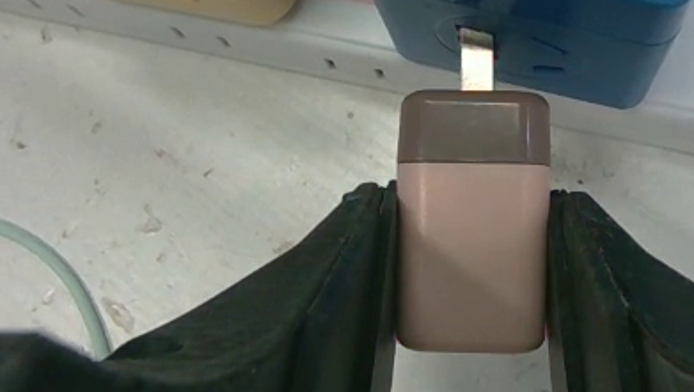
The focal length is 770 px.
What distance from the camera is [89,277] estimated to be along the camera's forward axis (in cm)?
21.6

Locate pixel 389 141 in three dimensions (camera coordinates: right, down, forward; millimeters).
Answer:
(12, -15, 206)

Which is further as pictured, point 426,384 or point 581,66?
point 426,384

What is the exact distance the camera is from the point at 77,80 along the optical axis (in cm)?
22.9

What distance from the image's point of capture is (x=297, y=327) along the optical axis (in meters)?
0.084

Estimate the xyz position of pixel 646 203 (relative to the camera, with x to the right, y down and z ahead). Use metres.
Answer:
(0.077, 0.002, 0.189)

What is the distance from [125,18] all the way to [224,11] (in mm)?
52

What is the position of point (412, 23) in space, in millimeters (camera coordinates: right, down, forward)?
(13, -33, 146)

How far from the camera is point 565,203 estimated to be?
0.129m

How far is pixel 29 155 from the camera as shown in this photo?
22.7 centimetres

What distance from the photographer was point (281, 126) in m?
0.214

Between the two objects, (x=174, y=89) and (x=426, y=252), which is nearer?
(x=426, y=252)

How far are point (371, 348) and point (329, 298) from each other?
0.106 feet

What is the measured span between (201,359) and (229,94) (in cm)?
15.2

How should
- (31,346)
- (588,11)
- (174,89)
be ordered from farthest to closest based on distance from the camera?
1. (174,89)
2. (588,11)
3. (31,346)

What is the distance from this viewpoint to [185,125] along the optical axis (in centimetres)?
21.9

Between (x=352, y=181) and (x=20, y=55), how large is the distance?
104 millimetres

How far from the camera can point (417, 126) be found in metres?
0.129

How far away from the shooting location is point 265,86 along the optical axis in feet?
0.712

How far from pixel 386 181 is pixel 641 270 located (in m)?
0.113

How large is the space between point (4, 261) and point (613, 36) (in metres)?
0.170

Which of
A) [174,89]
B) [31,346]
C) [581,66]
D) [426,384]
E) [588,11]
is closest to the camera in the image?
[31,346]
